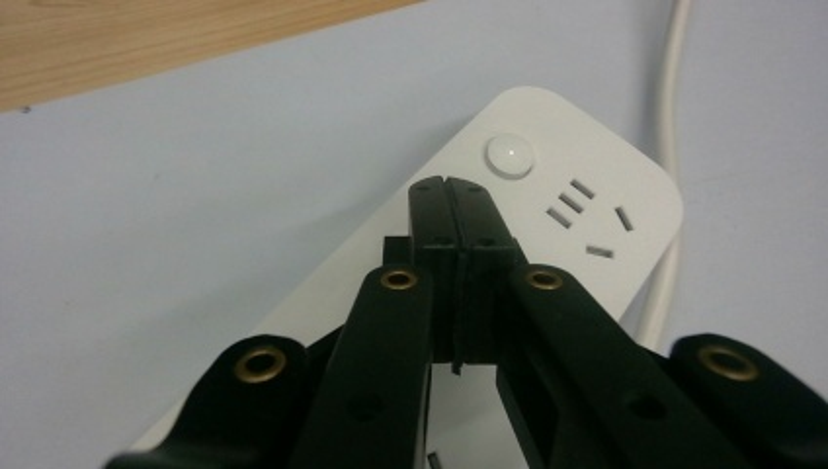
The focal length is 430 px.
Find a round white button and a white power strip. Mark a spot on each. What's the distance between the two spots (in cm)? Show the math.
Round white button: at (510, 153), depth ≈ 12.9 cm
White power strip: at (588, 200), depth ≈ 12.6 cm
Gap in the image plane ≈ 2.7 cm
Depth gap = 12.9 - 12.6 = 0.3 cm
Distance = √(gap in the image plane² + depth gap²) = √(2.7² + 0.3²) = 2.7 cm
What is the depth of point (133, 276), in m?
0.137
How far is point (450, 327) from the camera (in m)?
0.084
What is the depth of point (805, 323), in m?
0.147
